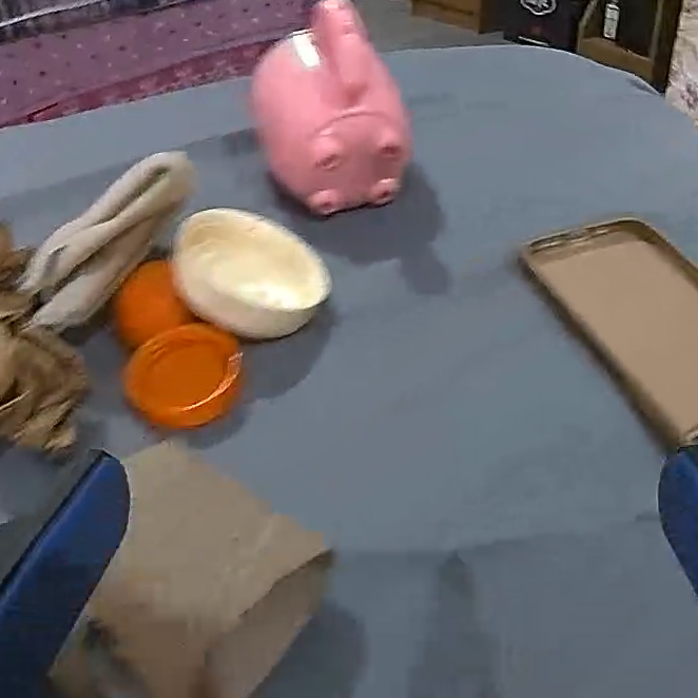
Would the pink toy go between two walls 3.4 centimetres apart?

no

What distance is the pink toy from the camera at? Round it.

around 28 centimetres

